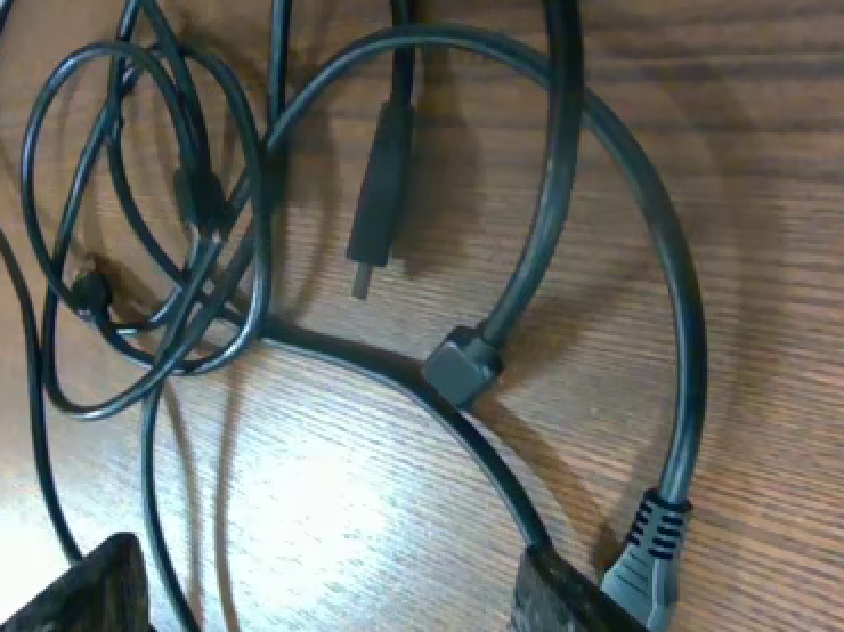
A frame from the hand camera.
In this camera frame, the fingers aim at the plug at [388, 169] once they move up.
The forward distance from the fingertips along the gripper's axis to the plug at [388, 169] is 12 cm.
